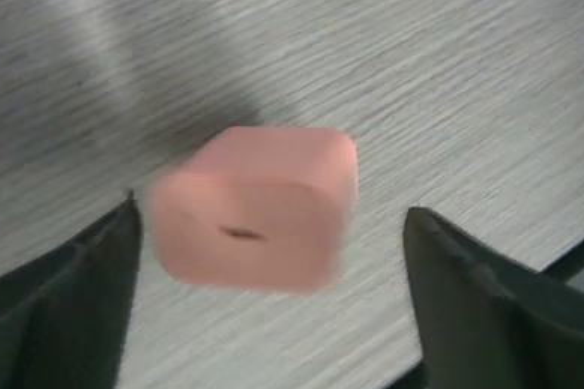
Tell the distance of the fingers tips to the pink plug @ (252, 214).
2.1 cm

